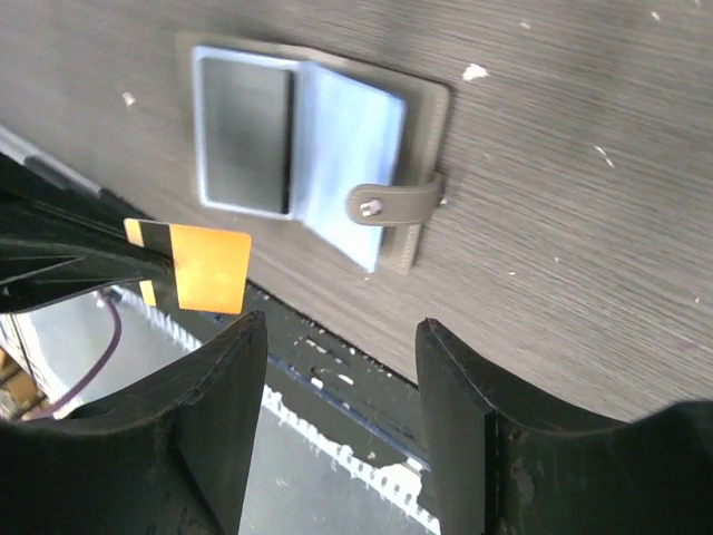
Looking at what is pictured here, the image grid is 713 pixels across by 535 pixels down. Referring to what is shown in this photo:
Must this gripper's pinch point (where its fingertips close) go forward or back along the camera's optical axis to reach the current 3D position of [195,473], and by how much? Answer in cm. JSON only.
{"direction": "back", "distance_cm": 7.4}

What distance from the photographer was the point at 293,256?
1.096 ft

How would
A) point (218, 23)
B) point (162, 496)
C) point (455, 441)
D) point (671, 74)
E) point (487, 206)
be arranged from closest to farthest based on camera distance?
point (162, 496) → point (455, 441) → point (671, 74) → point (487, 206) → point (218, 23)

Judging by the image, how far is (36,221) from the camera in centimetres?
19.5

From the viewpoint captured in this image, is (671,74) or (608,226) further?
(608,226)

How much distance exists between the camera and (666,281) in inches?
7.94

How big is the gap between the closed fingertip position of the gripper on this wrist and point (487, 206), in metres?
0.119

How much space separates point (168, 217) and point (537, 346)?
30.9cm

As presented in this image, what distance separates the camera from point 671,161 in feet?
0.600

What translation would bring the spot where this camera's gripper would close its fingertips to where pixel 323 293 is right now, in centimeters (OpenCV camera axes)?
(-1.8, 0.1, 18.2)

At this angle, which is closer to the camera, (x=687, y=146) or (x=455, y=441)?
(x=455, y=441)

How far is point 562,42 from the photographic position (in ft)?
0.615

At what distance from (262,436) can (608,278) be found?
362 millimetres

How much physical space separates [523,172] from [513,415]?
0.167 m

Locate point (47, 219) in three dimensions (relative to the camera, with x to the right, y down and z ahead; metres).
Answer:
(-0.129, -0.020, 0.198)

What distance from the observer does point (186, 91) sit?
32.6 centimetres

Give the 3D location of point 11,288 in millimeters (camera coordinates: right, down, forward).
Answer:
(-162, 10, 221)

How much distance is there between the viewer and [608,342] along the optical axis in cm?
22.7

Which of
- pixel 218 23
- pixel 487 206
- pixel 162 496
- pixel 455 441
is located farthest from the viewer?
pixel 218 23

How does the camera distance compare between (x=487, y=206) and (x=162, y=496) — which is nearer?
(x=162, y=496)

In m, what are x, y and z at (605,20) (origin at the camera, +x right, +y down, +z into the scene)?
(0.091, -0.091, 0.177)

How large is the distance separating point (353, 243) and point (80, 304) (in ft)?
1.609

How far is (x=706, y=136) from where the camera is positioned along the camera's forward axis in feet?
0.570

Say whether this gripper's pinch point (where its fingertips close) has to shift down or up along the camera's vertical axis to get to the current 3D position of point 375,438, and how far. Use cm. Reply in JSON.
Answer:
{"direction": "down", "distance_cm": 11.1}

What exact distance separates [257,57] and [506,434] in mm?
242

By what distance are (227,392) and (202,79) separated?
0.711 ft

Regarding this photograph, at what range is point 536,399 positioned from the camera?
8.2 cm
